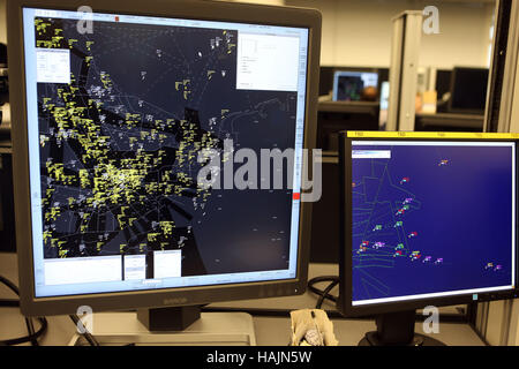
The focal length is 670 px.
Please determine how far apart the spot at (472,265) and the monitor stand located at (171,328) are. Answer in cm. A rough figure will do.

58 cm

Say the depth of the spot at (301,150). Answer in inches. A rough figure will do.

47 in

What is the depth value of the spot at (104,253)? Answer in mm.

1144 mm

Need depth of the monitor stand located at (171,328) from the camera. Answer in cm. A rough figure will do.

123 cm

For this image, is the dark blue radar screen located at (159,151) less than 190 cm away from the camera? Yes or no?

yes

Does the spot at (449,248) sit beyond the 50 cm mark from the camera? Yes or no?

yes

